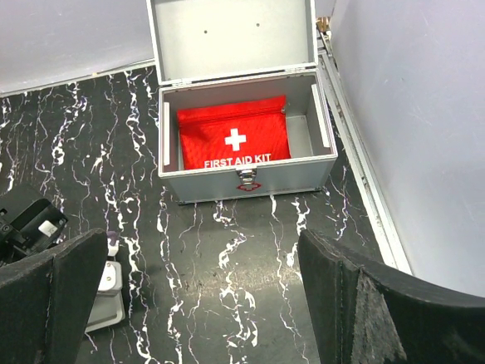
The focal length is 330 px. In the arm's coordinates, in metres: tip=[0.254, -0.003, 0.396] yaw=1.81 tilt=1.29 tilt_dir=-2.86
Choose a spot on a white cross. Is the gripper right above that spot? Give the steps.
White cross: pixel (234, 140)
Spot straight below the gripper: (245, 306)
Offset right in the image ≈ -0.004 m
Offset up in the image ≈ 0.263 m
Image right, in the arm's axes = (cos(yaw), sin(yaw)) = (cos(1.81), sin(1.81)) = (-0.237, 0.972)
Image up, in the arm's axes = (-sin(yaw), cos(yaw)) = (-0.972, -0.237)
Move = offset right · image right + offset up · image up = -0.004 · (-0.237, 0.972) + 0.263 · (-0.972, -0.237) = (-0.255, -0.066) m
Target = tip + move = (0.254, -0.003) + (-0.255, -0.066) = (-0.001, -0.069) m
Length of the move = √((-0.255)² + (-0.066)²) = 0.263 m
Lined up (within 0.02 m)? 0.263 ≥ 0.02, so no
